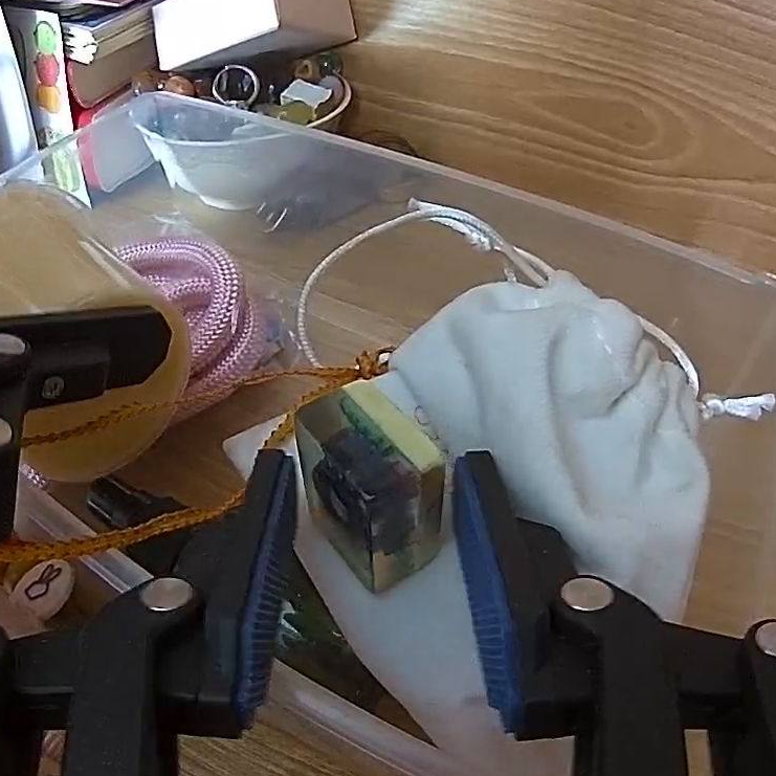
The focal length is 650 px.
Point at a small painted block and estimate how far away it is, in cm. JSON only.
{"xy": [373, 509], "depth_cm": 10.5}
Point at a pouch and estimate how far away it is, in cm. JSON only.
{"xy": [577, 393], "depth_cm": 11.6}
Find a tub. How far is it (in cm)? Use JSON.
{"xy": [32, 268], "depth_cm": 13.7}
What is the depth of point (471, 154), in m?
0.329
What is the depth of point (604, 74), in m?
0.276
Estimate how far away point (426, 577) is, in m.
0.117
